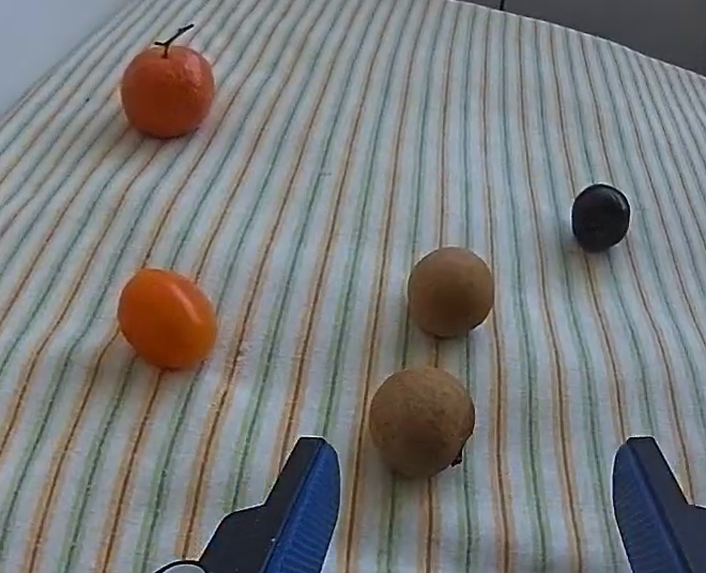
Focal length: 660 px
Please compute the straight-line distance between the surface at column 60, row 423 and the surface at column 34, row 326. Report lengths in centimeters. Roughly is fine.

roughly 3 cm

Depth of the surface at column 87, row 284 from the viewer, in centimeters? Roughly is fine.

roughly 19 cm

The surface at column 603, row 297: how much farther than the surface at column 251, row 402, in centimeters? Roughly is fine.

roughly 4 cm

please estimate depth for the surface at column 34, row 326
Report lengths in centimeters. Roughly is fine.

roughly 17 cm

